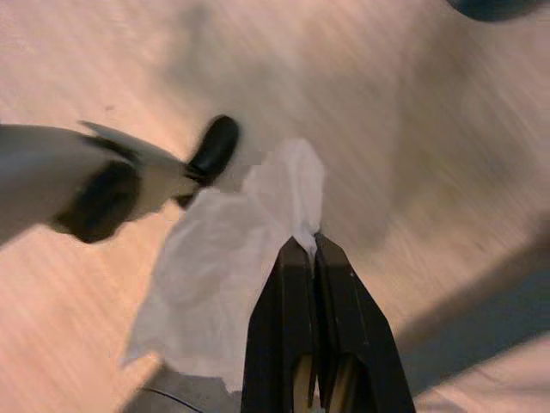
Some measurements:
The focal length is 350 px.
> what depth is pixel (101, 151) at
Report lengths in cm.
31.1 centimeters
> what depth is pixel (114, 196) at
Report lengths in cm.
32.2 centimeters
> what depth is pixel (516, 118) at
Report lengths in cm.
56.2 centimeters
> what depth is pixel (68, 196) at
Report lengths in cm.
28.1 centimeters
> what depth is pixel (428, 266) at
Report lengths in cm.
59.3 centimeters
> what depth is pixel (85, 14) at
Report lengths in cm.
63.1 centimeters
